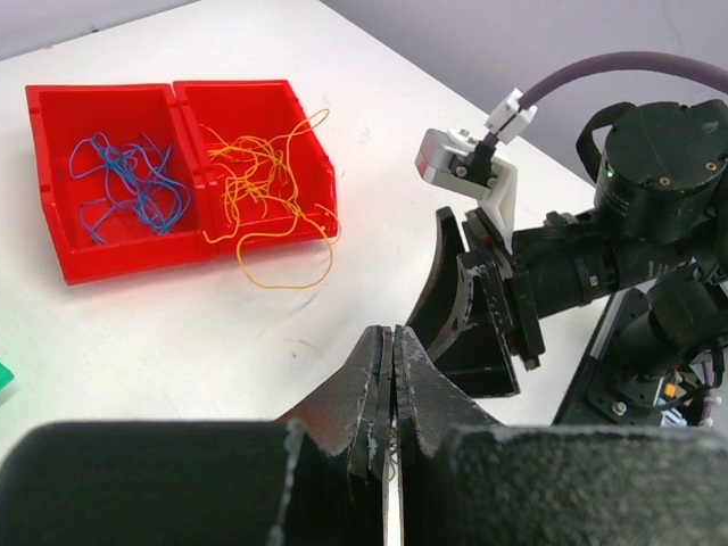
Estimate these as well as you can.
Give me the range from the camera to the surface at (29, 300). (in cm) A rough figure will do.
43cm
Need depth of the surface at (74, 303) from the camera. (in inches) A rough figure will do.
17in
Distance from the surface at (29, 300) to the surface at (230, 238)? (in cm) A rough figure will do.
17cm
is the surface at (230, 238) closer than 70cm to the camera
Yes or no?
yes
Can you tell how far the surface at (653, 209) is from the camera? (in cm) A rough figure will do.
24cm
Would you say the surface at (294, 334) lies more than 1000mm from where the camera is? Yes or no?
no
